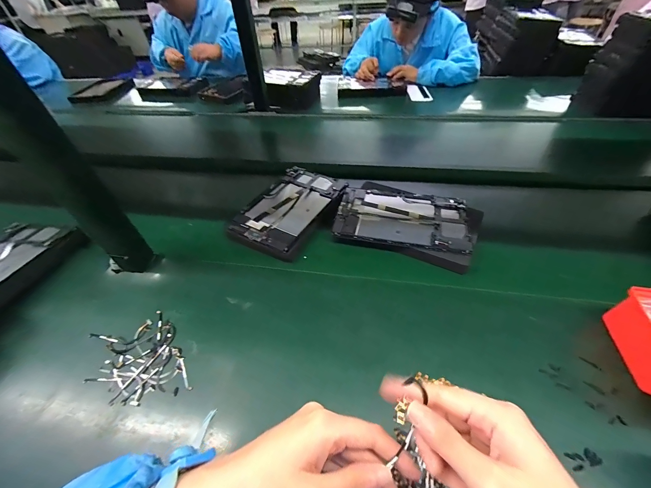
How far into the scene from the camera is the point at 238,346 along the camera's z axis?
1.614 feet

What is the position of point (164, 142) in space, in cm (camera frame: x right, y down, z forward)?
(-62.7, -39.5, 107.4)

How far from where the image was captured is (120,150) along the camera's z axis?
3.149ft

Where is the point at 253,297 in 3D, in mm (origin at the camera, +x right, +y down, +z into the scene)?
(-134, 99, 513)

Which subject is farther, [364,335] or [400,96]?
[400,96]

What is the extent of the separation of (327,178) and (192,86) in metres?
0.979

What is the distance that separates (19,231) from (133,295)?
0.300 meters

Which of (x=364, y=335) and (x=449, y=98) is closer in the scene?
(x=364, y=335)

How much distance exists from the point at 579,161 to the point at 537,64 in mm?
434

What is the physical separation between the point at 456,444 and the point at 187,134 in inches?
50.07

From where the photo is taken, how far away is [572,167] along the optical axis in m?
0.946

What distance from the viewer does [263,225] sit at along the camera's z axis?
0.524m

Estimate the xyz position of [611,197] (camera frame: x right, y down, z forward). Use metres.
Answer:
(0.568, -0.092, 0.549)

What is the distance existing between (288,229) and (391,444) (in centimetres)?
38.1

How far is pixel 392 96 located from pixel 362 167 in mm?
569

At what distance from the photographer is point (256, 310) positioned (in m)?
0.520

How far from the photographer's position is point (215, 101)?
1141 mm

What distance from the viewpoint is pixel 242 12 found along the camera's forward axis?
75.5 cm

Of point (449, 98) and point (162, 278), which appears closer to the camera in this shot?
point (162, 278)

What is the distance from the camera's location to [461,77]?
0.985 m

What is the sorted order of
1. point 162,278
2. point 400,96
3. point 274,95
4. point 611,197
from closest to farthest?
point 162,278
point 611,197
point 274,95
point 400,96

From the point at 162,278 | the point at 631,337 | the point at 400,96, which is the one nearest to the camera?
the point at 631,337

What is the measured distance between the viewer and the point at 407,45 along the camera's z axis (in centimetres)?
107.5
